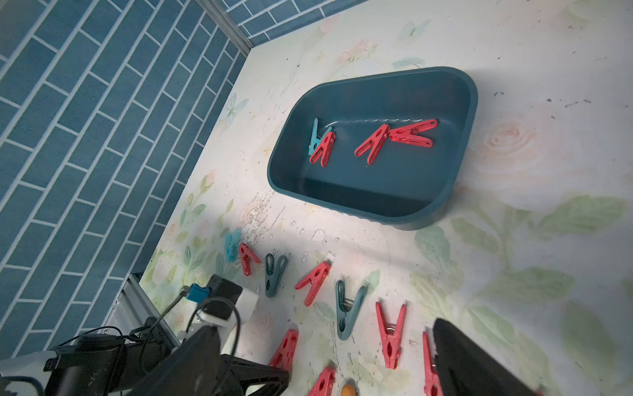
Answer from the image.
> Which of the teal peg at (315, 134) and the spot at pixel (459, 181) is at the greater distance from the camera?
the teal peg at (315, 134)
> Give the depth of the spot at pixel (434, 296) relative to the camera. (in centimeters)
22.2 centimeters
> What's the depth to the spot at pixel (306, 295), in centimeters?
29.8 centimeters
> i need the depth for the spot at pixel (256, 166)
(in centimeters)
46.7 centimeters
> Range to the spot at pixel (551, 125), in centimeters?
21.9 centimeters
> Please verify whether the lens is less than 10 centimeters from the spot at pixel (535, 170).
nope
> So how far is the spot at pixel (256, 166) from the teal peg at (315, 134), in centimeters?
16.4 centimeters
